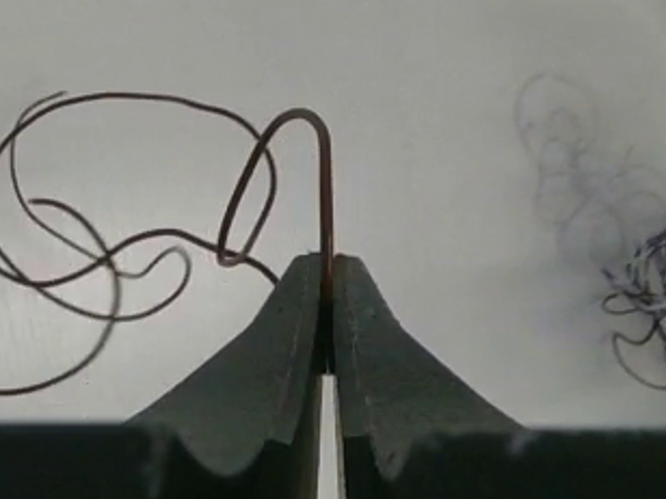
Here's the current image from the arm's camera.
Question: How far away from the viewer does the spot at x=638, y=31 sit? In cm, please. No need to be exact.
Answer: 65

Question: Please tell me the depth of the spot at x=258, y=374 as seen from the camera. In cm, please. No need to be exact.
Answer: 9

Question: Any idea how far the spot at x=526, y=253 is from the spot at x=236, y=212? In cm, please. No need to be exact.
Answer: 22

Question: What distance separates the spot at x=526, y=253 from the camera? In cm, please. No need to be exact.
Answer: 58

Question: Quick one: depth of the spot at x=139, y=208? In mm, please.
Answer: 445

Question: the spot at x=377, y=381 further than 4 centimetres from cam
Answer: Yes.

